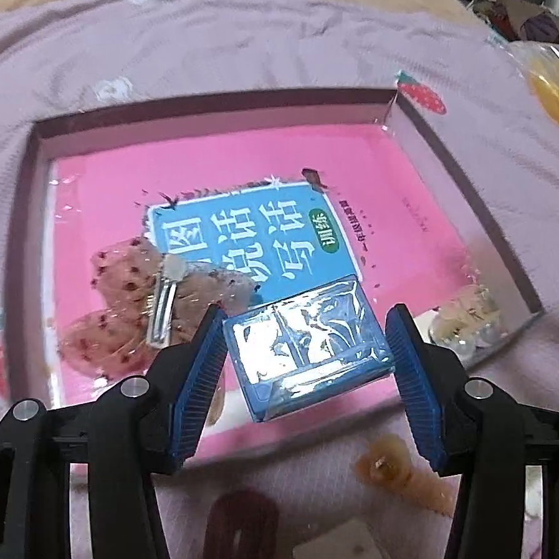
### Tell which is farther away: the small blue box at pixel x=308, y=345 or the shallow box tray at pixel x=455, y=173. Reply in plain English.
Of the small blue box at pixel x=308, y=345 and the shallow box tray at pixel x=455, y=173, the one farther from the camera is the shallow box tray.

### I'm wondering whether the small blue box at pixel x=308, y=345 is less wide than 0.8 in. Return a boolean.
false

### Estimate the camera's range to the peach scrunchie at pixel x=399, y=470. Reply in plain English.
Looking through the camera, the peach scrunchie at pixel x=399, y=470 is about 15.8 cm away.

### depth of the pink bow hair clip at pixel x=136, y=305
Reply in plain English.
The distance from the camera to the pink bow hair clip at pixel x=136, y=305 is 17.2 cm.

